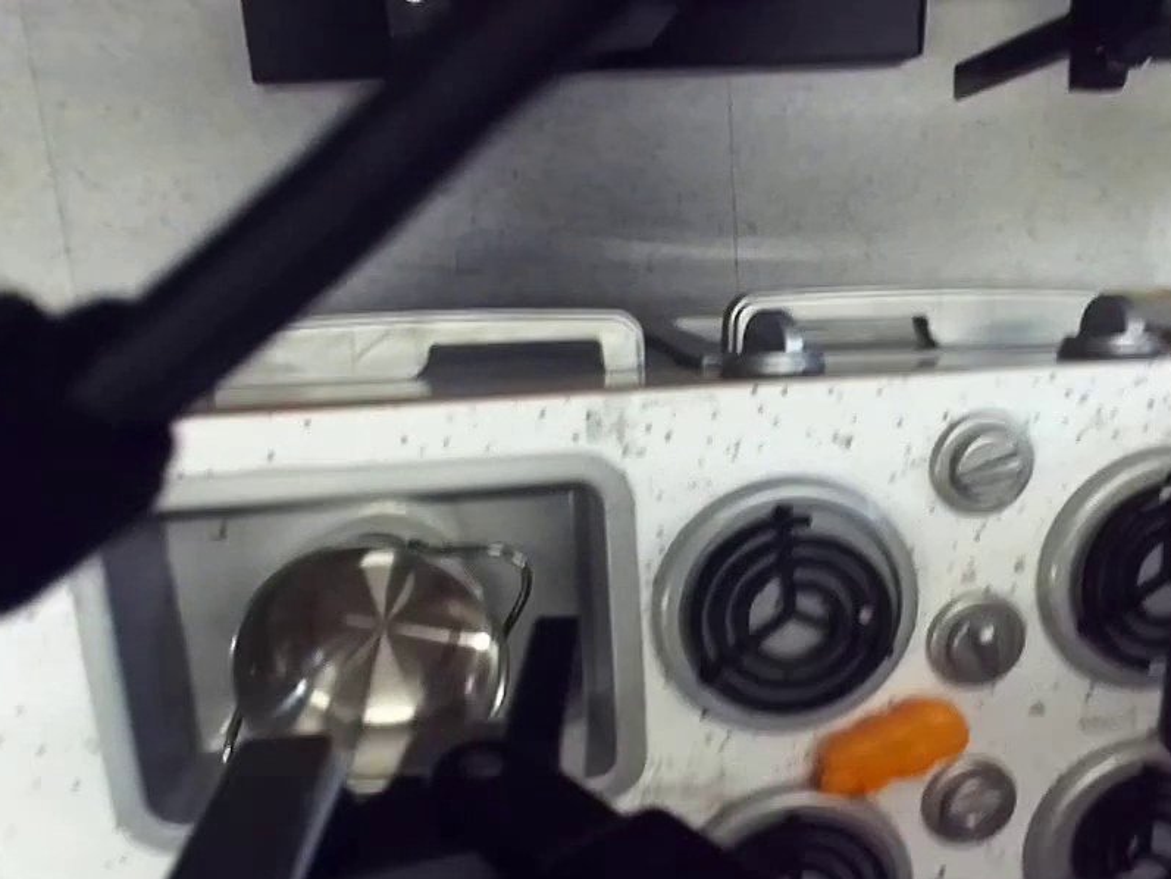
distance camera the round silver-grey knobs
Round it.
Roughly 58 centimetres.

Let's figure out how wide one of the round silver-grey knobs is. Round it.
I'd say 5 centimetres.

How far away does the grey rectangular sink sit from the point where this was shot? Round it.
I'd estimate 53 centimetres.

